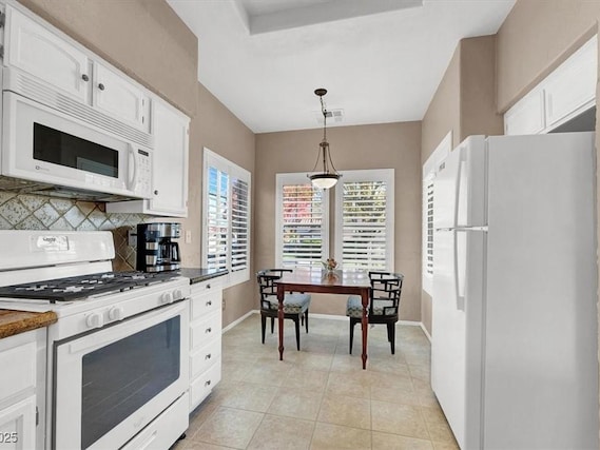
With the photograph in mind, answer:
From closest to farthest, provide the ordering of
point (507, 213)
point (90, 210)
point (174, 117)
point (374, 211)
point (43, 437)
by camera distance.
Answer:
point (43, 437) → point (507, 213) → point (90, 210) → point (174, 117) → point (374, 211)

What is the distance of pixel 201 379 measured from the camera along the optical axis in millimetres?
2169

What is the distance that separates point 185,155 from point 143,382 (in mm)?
1695

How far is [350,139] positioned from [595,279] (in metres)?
3.56

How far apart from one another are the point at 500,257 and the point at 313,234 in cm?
320

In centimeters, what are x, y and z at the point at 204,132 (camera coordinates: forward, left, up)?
(344, 106, 103)

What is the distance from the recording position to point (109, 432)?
1323mm

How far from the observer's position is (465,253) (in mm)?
1726

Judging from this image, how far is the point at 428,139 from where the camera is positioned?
3981mm

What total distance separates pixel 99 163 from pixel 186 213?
924 millimetres

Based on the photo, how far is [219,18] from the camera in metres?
2.39

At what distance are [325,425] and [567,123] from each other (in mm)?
2388

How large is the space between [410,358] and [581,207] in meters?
2.20

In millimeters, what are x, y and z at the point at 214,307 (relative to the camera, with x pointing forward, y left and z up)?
(2357, 648, -622)

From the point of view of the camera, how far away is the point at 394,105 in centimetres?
398

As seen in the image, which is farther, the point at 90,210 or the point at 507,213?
the point at 90,210

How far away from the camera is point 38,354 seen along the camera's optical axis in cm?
106

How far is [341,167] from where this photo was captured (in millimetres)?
4682

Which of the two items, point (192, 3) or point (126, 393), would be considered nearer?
point (126, 393)

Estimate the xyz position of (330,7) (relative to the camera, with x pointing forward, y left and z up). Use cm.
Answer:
(238, -23, 165)

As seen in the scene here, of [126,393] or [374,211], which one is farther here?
[374,211]

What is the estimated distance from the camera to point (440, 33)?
2.55 m

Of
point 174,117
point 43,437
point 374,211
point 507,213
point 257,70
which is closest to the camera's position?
point 43,437
